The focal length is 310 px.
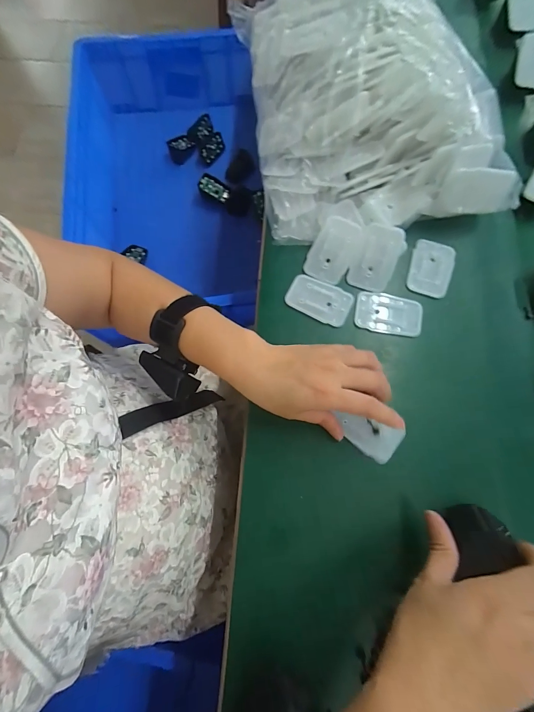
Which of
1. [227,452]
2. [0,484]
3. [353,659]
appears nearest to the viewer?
[0,484]

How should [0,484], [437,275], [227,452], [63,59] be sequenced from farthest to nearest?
[63,59] → [227,452] → [437,275] → [0,484]

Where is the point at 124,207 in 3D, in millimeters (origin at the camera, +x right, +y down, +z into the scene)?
(-366, -380, 787)

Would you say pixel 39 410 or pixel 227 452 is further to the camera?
pixel 227 452

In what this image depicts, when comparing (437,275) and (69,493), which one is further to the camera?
(437,275)

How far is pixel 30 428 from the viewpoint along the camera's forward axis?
189 millimetres

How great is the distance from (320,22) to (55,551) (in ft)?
1.766

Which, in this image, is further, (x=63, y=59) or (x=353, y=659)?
(x=63, y=59)

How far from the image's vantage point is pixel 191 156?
68.7cm

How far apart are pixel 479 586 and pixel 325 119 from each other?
0.419m

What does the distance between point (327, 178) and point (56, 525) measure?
384mm

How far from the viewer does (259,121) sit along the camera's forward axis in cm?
37.9

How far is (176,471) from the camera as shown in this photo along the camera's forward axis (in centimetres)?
31.9

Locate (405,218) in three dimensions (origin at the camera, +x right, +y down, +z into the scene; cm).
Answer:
(14.9, -14.8, 33.0)

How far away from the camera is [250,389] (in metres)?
0.270

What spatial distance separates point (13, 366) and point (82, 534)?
0.116m

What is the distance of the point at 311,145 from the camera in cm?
34.1

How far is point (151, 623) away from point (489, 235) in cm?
57.4

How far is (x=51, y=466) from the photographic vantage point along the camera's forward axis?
19.9cm

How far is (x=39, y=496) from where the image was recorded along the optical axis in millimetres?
192

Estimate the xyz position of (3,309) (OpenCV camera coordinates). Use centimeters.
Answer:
(-14.9, -2.7, 17.3)

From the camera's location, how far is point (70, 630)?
17.5cm

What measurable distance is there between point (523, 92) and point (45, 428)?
25.81 inches
